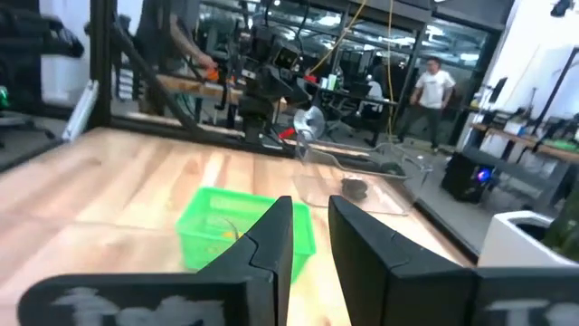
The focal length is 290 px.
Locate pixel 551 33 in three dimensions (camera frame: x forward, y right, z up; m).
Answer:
(3.493, 3.148, 1.526)

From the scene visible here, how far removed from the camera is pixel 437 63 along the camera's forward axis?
4.333 m

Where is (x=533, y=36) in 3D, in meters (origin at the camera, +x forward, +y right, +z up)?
(3.692, 3.103, 1.570)

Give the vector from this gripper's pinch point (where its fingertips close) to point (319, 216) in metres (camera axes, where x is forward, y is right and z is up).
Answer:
(0.405, 0.044, -0.079)

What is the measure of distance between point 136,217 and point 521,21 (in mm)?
5188

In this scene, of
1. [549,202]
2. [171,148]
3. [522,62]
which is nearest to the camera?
[171,148]

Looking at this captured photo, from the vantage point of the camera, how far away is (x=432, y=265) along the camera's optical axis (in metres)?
0.060

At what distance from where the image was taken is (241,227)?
41.5 cm

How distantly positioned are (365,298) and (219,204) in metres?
0.354

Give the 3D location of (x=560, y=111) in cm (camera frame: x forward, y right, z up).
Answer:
(327.8, 306.0, 54.9)

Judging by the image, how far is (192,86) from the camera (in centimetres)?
167.3

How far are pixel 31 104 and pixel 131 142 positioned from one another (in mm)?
279

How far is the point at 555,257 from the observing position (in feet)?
0.774

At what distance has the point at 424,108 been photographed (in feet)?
14.867

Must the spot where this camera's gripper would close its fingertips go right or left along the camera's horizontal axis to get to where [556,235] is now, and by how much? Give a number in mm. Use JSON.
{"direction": "right", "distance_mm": 247}

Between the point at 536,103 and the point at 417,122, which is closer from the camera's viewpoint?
the point at 536,103

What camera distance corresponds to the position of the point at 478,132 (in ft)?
12.801

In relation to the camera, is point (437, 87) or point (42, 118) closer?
point (42, 118)

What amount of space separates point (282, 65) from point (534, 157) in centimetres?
371.4

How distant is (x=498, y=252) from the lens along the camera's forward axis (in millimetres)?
292

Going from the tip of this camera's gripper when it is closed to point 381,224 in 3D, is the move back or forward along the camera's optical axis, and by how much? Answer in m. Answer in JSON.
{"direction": "back", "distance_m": 0.027}

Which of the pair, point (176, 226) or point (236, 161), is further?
point (236, 161)

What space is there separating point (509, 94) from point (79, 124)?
188.49 inches

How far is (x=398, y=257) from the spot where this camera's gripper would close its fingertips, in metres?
0.047

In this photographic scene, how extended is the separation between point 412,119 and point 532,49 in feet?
5.377

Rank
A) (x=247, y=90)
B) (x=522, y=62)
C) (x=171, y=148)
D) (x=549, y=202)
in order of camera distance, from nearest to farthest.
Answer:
(x=247, y=90) < (x=171, y=148) < (x=549, y=202) < (x=522, y=62)

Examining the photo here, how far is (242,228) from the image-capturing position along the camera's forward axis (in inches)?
16.38
